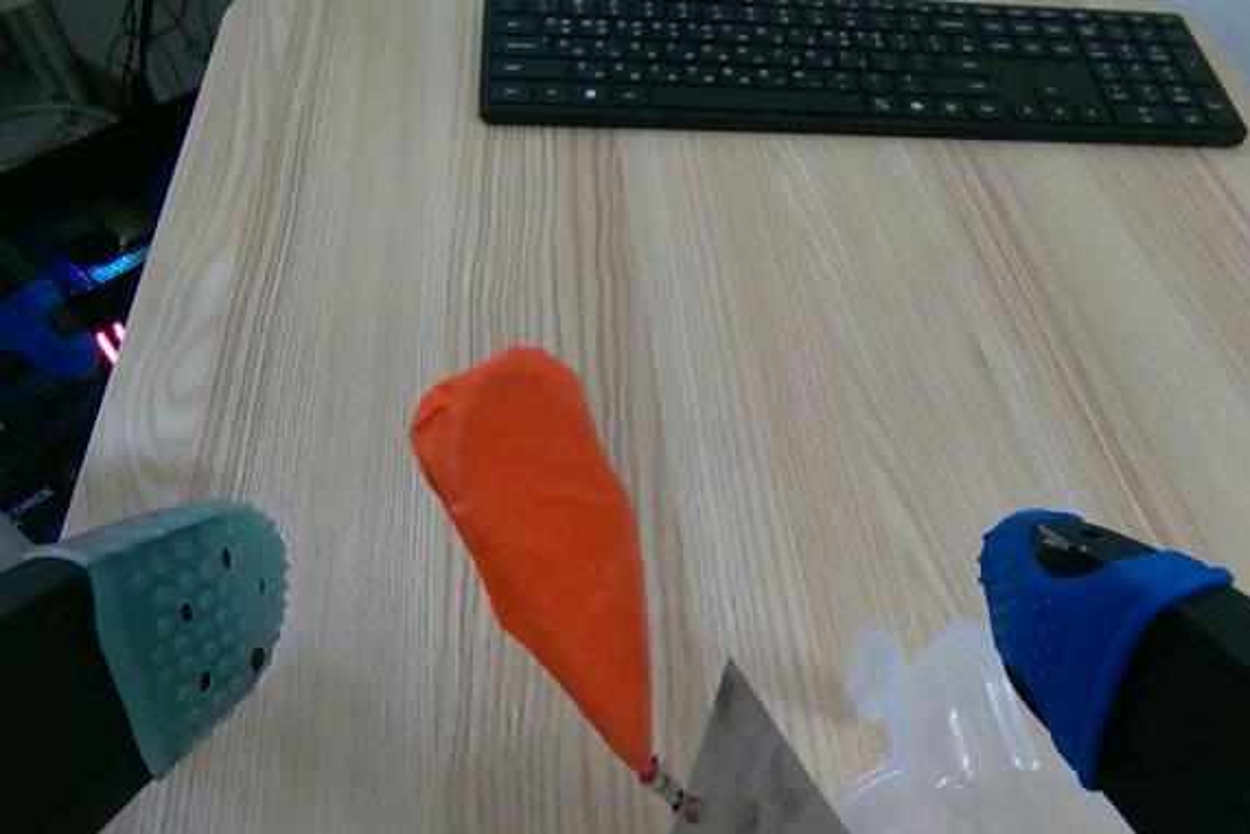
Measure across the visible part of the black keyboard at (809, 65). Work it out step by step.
Physical span ≈ 40.5 cm
Endpoints: (483, 55), (1216, 78)
Span in the image = √((1216 − 483)² + (78 − 55)²) = 733 px
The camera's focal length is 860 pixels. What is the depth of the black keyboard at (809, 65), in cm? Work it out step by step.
Distance from the camera = focal length × physical span / span in the image = 860 × 40.5 / 733 = 47.5 cm
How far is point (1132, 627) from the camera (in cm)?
8.6
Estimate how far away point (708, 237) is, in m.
0.386
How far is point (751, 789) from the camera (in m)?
0.133
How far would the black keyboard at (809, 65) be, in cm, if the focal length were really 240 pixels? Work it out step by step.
Distance from the camera = focal length × physical span / span in the image = 240 × 40.5 / 733 = 13.3 cm
